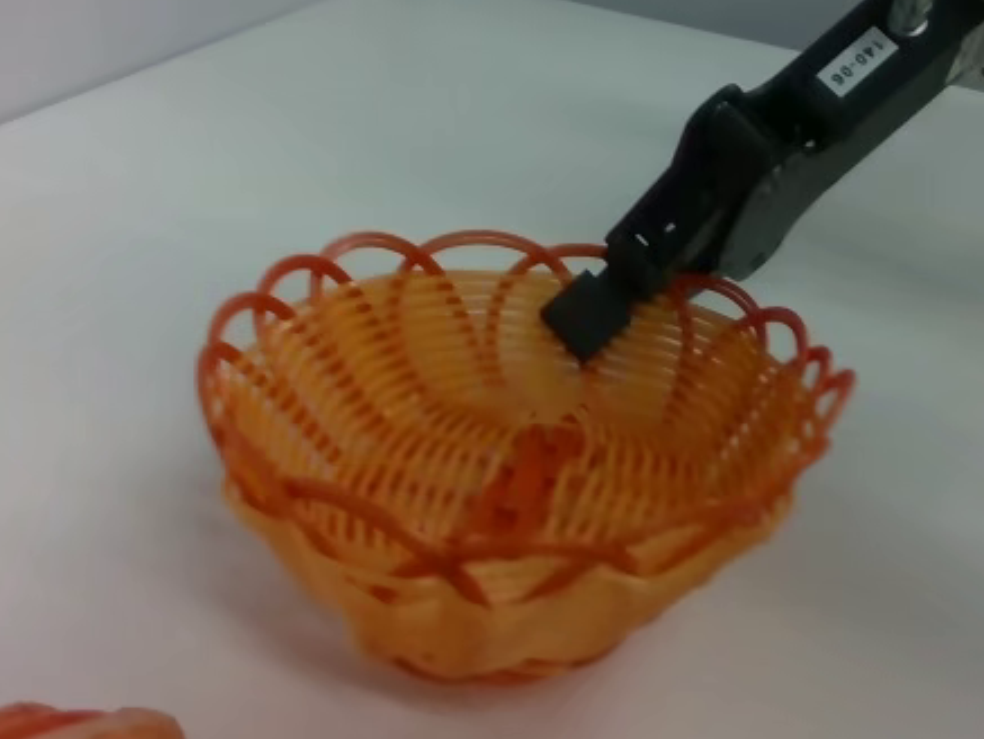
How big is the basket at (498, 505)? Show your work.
Physical span ≈ 12.5 cm
Opposite edges: (199, 379), (771, 531)
Apparent span = √((771 - 199)² + (531 - 379)²) = 592 px
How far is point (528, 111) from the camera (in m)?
0.61
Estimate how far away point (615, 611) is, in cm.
26.5
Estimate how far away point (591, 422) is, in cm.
35.2
